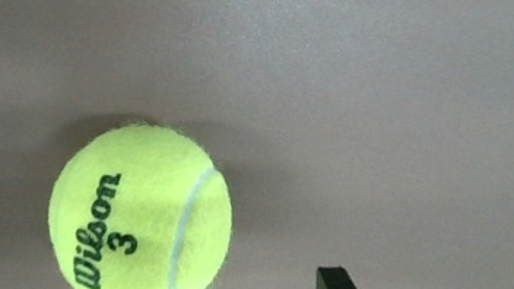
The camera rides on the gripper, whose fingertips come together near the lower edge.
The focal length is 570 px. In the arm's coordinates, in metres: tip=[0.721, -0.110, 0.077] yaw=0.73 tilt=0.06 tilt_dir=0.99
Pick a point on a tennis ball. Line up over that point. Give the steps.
Tennis ball: at (140, 210)
Going straight down, the gripper lands at: (150, 246)
Offset right in the picture ≈ -0.003 m
Offset up in the picture ≈ 0.012 m
Picture right, in the arm's axes = (cos(yaw), sin(yaw)) = (cos(0.73), sin(0.73)) = (0.745, 0.667)
Picture up, in the arm's axes = (-sin(yaw), cos(yaw)) = (-0.667, 0.745)
Move = offset right * picture right + offset up * picture up = -0.003 * (0.745, 0.667) + 0.012 * (-0.667, 0.745) = (-0.010, 0.007) m
New position = tip + move = (0.721, -0.110) + (-0.010, 0.007) = (0.711, -0.103) m
Distance to move = sqrt((-0.010)^2 + 0.007^2) = 0.012 m
Lined up before moving (within 0.02 m)? 0.012 < 0.02, so yes
